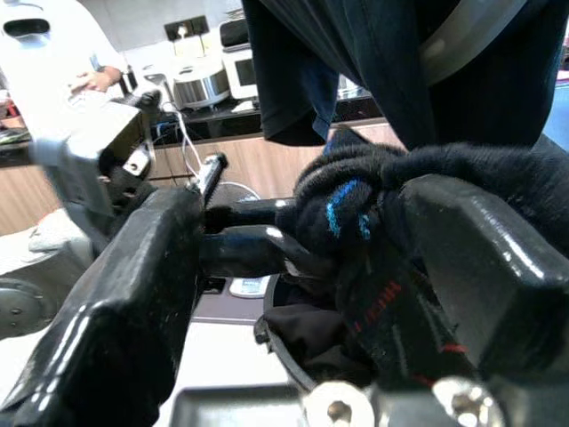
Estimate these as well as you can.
Operator: What's the depth of the surface at (456,220) in this frame? No need to be exact.
Robot: Around 7 centimeters.
Operator: What's the depth of the surface at (187,307) in this frame? No need to be exact.
Robot: Around 8 centimeters.
Operator: What's the depth of the surface at (379,188) in this frame? No need to be exact.
Robot: Around 11 centimeters.
Operator: What's the depth of the surface at (426,121) in this frame? No need to be exact.
Robot: Around 25 centimeters.
Operator: What's the depth of the surface at (140,131) in this frame? No need to be exact.
Robot: Around 17 centimeters.
Operator: What's the depth of the surface at (340,188) in this frame? No need to be exact.
Robot: Around 11 centimeters.
